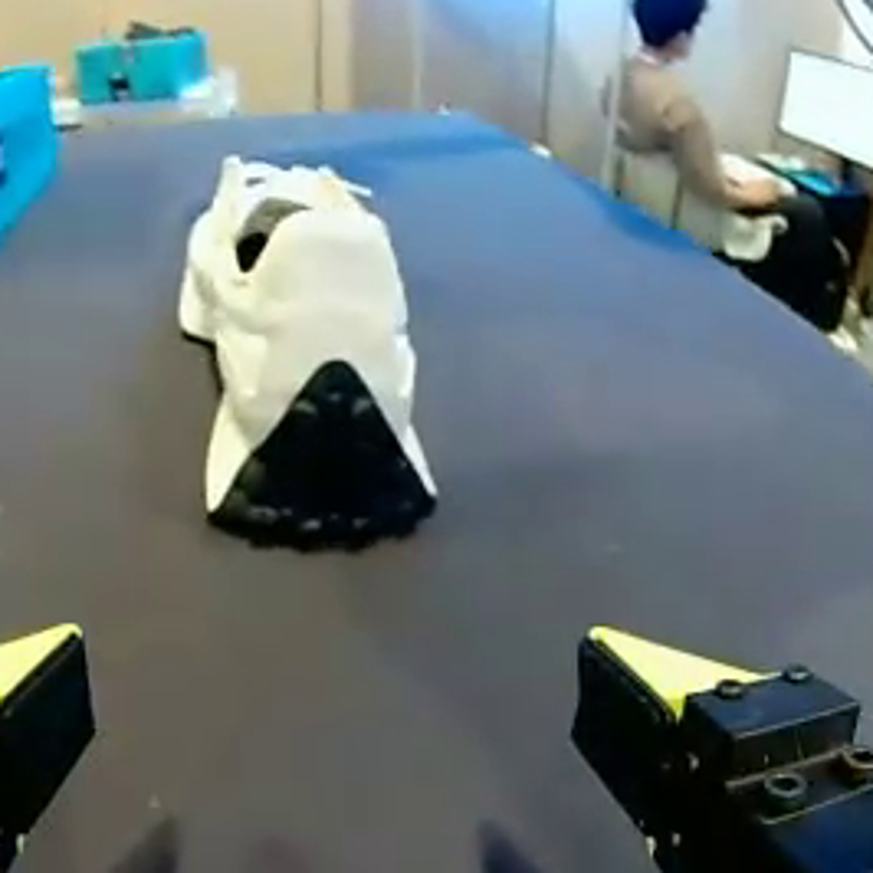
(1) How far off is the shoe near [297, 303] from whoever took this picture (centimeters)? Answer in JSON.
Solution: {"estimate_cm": 22.2}
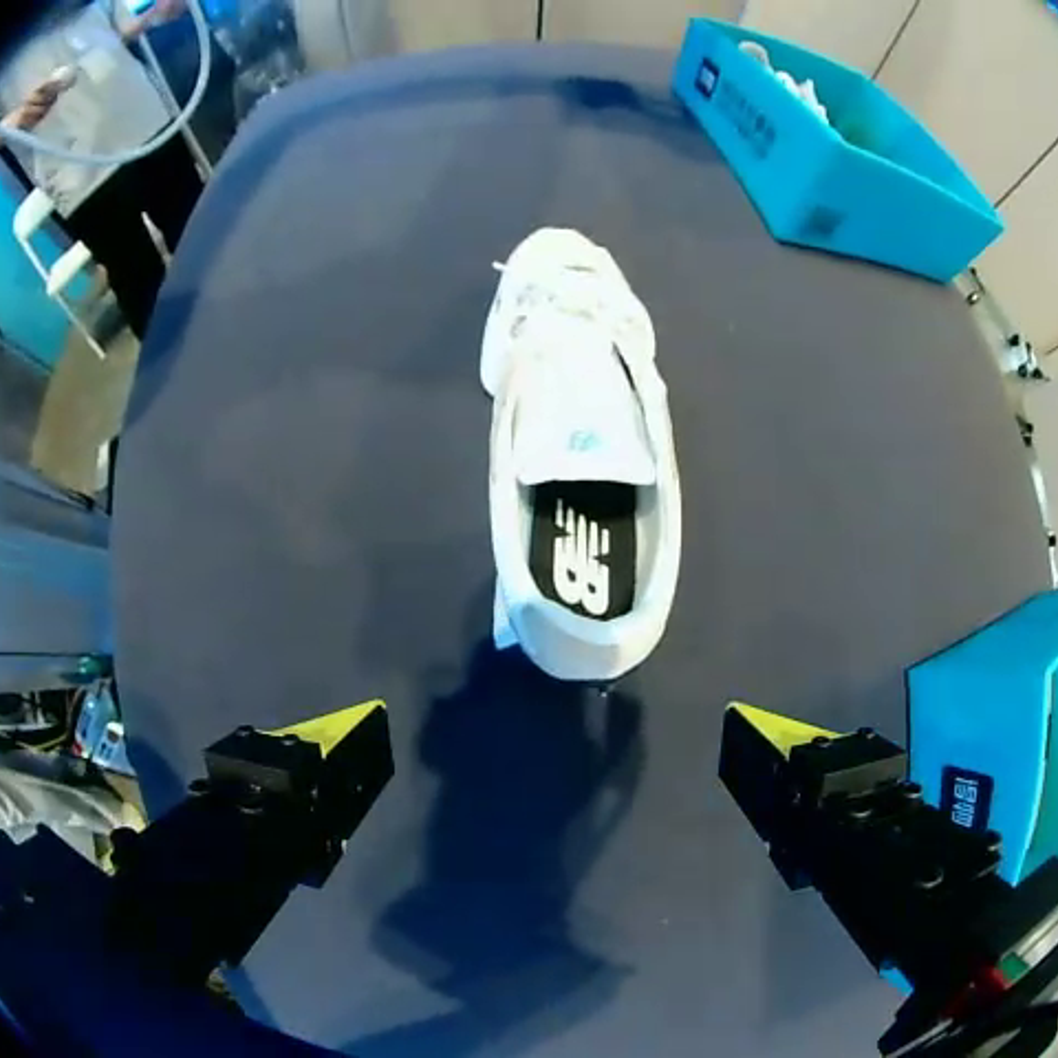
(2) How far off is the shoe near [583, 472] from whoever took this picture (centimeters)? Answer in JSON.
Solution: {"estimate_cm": 19.5}
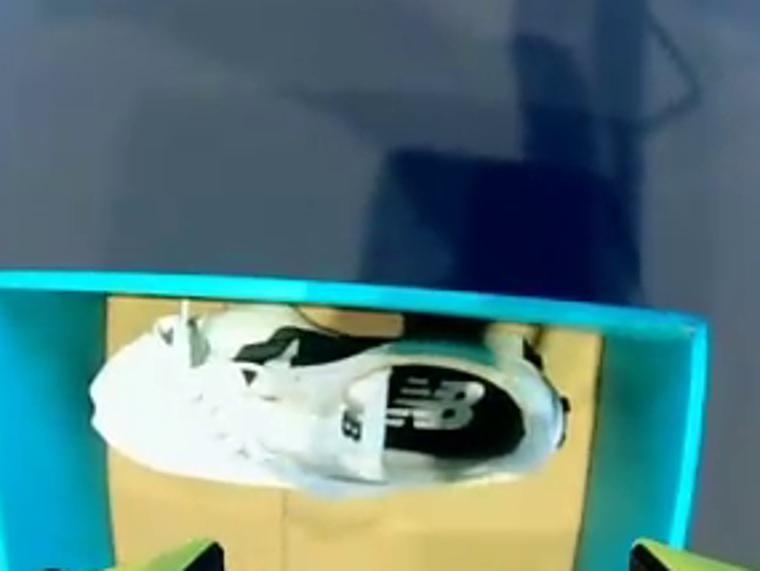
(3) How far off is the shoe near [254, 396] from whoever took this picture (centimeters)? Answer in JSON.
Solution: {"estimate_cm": 28.3}
